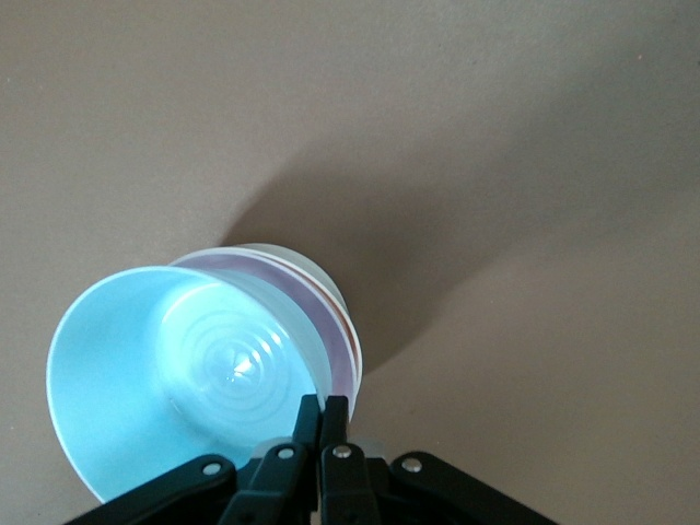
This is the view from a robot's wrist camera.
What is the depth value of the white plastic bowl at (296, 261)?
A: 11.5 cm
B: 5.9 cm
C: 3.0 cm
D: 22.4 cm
D
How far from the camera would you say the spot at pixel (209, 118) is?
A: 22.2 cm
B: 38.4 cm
A
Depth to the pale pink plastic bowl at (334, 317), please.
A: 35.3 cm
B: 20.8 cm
B
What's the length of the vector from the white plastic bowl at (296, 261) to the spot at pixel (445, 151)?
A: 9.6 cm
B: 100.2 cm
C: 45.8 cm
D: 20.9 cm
A
